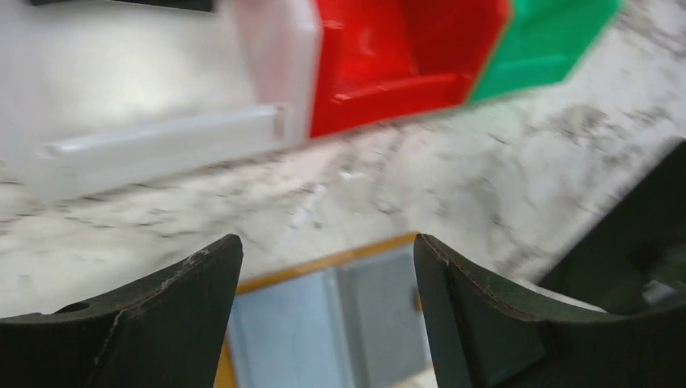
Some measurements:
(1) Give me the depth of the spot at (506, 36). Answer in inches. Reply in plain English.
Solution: From the viewpoint of this photo, the spot at (506, 36) is 8.1 in away.
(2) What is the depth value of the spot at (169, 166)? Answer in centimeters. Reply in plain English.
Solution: The range from the camera to the spot at (169, 166) is 16.3 cm.
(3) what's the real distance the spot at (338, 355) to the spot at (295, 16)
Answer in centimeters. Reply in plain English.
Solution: The Euclidean distance from the spot at (338, 355) to the spot at (295, 16) measures 19.8 cm.
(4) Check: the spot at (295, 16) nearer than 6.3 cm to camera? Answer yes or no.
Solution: No
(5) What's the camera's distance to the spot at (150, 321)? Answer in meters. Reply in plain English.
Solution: The spot at (150, 321) is at a depth of 0.077 m.
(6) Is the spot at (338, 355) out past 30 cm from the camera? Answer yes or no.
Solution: No
